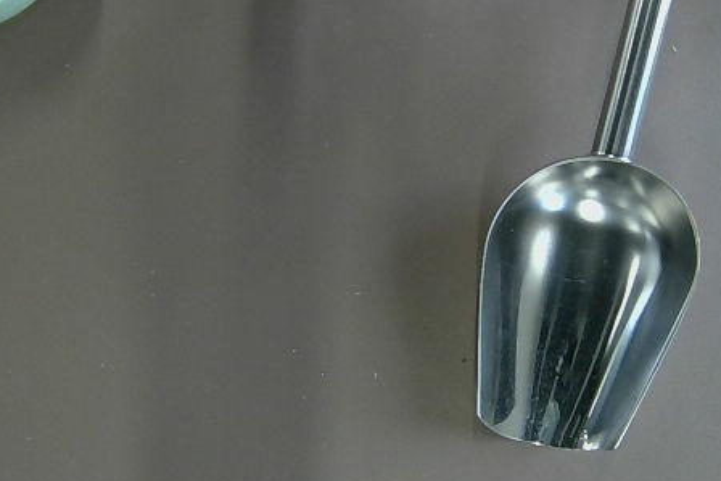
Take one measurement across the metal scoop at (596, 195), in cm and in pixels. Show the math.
Real size ~ 7.6 cm
Endpoints: (535, 172), (696, 232)
Size in the image = sqrt((696 - 535)**2 + (232 - 172)**2) = 172 px
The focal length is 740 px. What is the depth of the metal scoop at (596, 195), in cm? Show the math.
Distance = focal length * real size / size in the image = 740 * 7.6 / 172 = 32.7 cm
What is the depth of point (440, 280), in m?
0.379
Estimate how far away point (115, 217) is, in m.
0.382
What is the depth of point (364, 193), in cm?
38.0
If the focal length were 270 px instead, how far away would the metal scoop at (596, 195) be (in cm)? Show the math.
Distance = focal length * real size / size in the image = 270 * 7.6 / 172 = 11.9 cm
